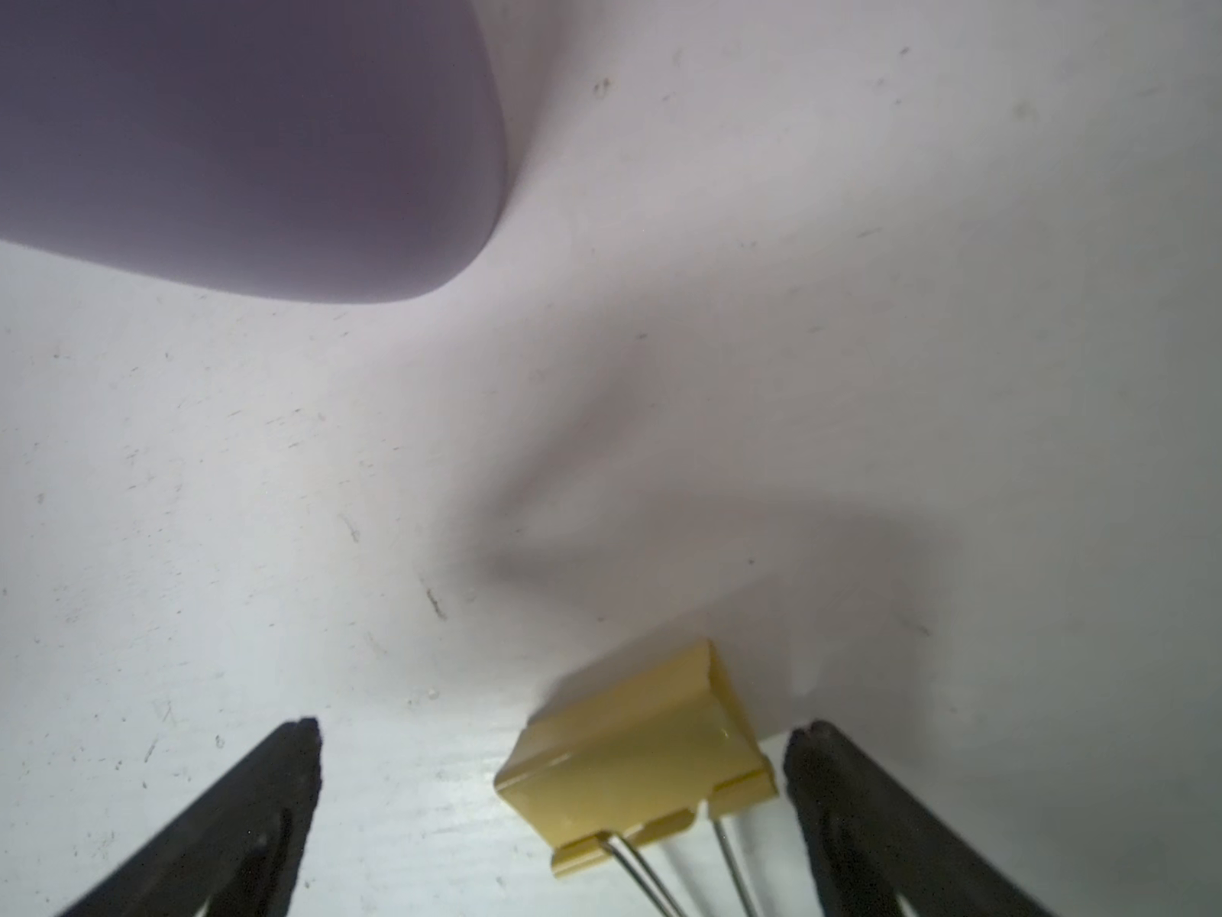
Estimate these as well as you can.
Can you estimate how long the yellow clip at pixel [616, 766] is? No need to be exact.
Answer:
52 millimeters
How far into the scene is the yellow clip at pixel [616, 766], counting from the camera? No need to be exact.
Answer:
105 millimeters
